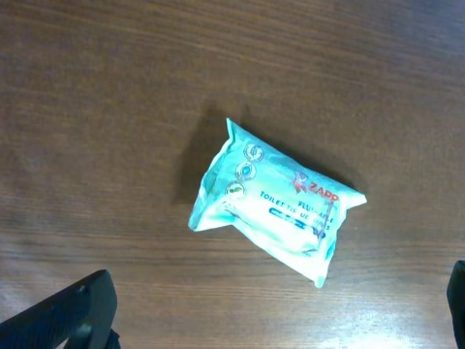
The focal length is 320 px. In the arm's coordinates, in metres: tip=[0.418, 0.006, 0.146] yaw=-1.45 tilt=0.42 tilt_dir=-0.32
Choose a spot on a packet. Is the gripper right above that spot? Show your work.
Packet: pixel (284, 204)
Spot straight below the gripper: (238, 210)
Offset right in the image ≈ 0.033 m
Offset up in the image ≈ 0.004 m
Image right, in the arm's axes = (cos(yaw), sin(yaw)) = (cos(-1.45), sin(-1.45)) = (0.121, -0.993)
Image up, in the arm's axes = (-sin(yaw), cos(yaw)) = (0.993, 0.121)
Move = offset right * image right + offset up * image up = 0.033 * (0.121, -0.993) + 0.004 * (0.993, 0.121) = (0.008, -0.032) m
Goal = tip + move = (0.418, 0.006) + (0.008, -0.032) = (0.426, -0.026) m
Length of the move = sqrt(0.008^2 + (-0.032)^2) = 0.033 m
Lined up (within 0.02 m)? 0.033 >= 0.02, so no
